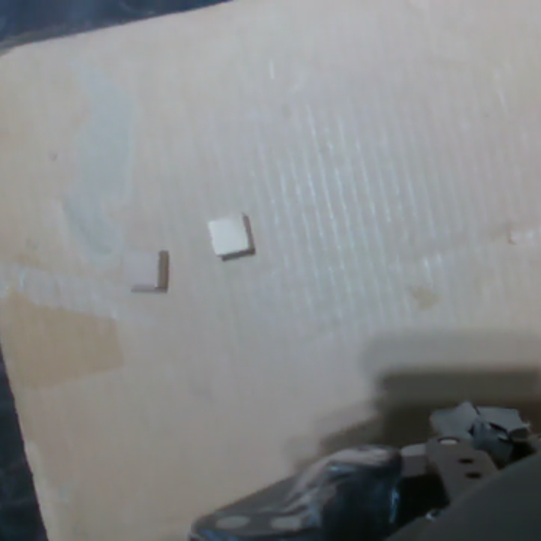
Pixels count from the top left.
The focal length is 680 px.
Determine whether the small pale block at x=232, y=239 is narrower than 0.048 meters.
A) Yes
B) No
A
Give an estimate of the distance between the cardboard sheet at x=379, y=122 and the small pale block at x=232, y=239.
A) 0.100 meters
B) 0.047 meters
A
